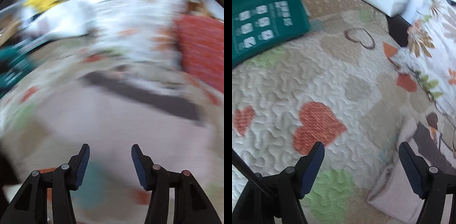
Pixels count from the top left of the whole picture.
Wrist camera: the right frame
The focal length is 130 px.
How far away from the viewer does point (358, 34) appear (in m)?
0.362

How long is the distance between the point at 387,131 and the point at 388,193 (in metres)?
0.135

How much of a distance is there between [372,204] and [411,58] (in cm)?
43.8

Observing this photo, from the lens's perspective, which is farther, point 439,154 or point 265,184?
point 439,154

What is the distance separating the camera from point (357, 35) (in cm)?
35.8

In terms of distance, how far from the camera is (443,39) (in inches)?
11.90

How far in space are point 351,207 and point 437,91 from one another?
0.445 metres

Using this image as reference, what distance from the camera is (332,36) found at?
0.309 meters

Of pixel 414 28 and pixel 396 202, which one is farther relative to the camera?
pixel 414 28

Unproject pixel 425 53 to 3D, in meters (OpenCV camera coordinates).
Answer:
(0.275, -0.206, 0.346)

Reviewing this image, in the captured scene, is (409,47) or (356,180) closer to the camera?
(356,180)

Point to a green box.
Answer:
(244,27)

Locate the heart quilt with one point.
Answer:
(284,94)

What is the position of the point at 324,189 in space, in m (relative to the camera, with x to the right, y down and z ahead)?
(-0.033, 0.117, 0.169)

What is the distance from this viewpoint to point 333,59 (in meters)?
0.279

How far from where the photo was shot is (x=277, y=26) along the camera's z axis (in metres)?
0.199

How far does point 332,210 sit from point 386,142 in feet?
0.573

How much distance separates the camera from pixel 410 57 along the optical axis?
372 millimetres

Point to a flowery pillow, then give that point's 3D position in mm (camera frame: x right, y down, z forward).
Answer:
(454, 53), at (383, -213, 295)

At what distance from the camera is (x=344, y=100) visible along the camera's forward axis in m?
0.252
